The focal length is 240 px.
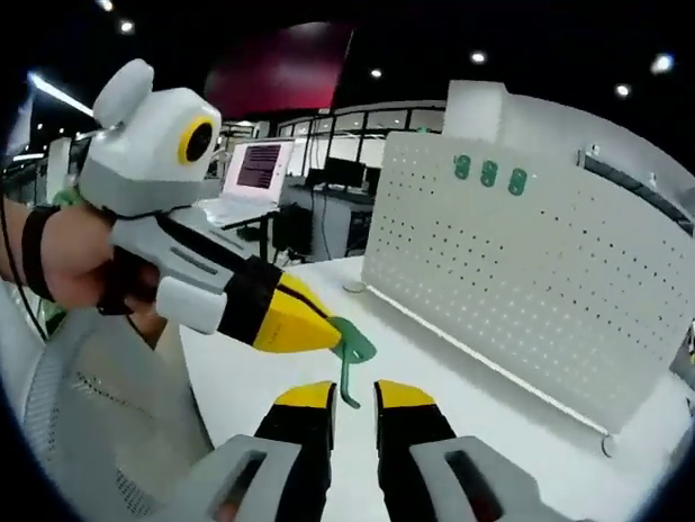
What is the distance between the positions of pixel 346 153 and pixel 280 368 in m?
5.097

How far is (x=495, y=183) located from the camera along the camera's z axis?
1.032 ft

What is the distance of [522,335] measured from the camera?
11.83 inches

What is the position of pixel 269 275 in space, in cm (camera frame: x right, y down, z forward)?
(-4.5, 0.8, 13.3)

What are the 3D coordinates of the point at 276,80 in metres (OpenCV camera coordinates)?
(-0.221, -0.553, 0.546)

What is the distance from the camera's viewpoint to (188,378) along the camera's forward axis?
9.66 inches

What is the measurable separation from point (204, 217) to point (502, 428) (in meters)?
0.418

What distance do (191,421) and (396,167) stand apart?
55.6 centimetres

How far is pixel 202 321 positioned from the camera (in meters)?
0.086

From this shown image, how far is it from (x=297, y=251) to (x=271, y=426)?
271.6 cm

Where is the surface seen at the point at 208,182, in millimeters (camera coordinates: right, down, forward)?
(-2328, -1331, 3348)

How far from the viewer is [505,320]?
0.325m

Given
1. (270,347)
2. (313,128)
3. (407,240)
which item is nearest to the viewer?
(270,347)

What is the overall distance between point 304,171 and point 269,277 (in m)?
6.107

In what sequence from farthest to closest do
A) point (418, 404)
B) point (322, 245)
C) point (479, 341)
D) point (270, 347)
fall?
1. point (322, 245)
2. point (479, 341)
3. point (270, 347)
4. point (418, 404)

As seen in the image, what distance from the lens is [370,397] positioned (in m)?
0.277

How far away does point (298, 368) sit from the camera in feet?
1.019

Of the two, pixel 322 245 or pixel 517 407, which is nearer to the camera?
pixel 517 407

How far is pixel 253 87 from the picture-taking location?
57.3 cm

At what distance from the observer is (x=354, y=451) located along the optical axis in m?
0.199

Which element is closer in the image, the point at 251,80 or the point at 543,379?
the point at 543,379

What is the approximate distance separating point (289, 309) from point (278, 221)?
2.787 metres

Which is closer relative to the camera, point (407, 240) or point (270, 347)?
point (270, 347)
